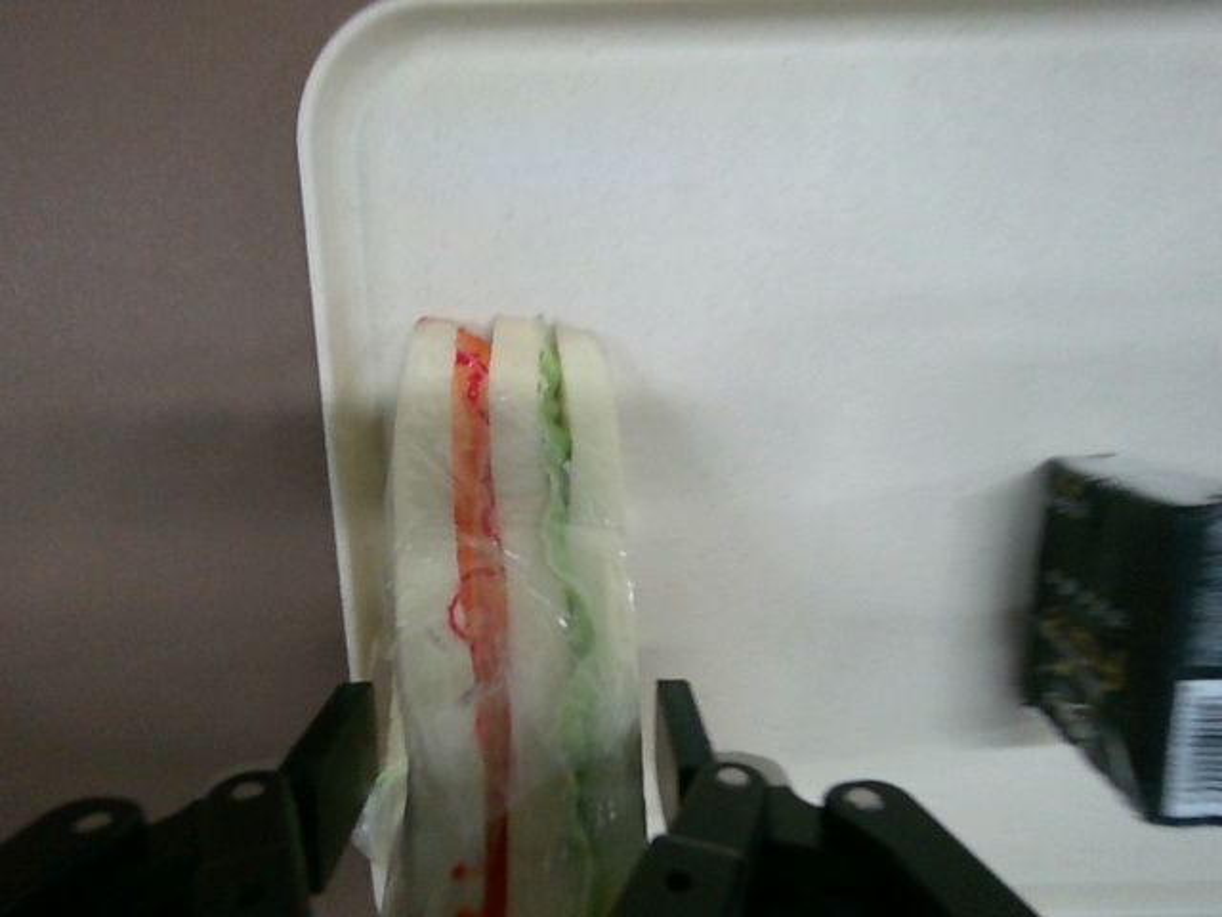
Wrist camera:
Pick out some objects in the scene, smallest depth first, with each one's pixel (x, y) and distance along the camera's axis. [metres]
- black box: [1123, 658], 0.167 m
- white tray: [850, 274], 0.193 m

